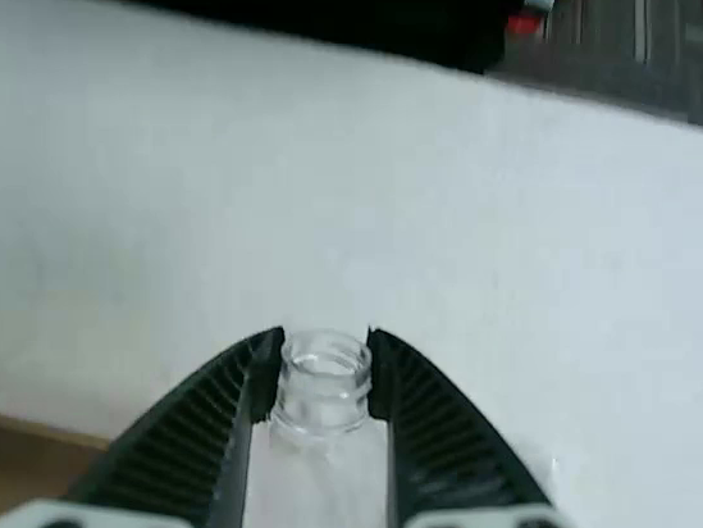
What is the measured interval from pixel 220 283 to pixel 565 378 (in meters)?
0.197

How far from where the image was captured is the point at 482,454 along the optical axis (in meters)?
0.092

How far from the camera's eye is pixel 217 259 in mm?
321

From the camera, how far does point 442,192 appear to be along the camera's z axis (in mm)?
345

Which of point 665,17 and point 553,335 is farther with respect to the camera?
point 665,17

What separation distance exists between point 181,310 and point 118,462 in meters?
0.232

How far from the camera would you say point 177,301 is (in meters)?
0.313

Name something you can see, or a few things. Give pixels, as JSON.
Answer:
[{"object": "bottle", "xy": [323, 404]}]

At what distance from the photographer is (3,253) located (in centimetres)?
31.1

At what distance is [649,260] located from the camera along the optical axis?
345 millimetres

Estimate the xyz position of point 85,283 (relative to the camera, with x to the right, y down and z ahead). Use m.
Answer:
(-0.144, 0.011, 0.311)

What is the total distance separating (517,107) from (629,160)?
0.250 feet

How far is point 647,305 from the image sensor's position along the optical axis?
0.337 metres

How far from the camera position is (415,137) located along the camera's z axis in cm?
35.4

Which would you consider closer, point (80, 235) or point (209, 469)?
point (209, 469)

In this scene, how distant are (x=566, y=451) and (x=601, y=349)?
6.1 cm

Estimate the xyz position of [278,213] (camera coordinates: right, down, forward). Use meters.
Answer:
(-0.042, -0.029, 0.332)

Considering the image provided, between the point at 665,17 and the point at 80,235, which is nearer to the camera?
the point at 80,235
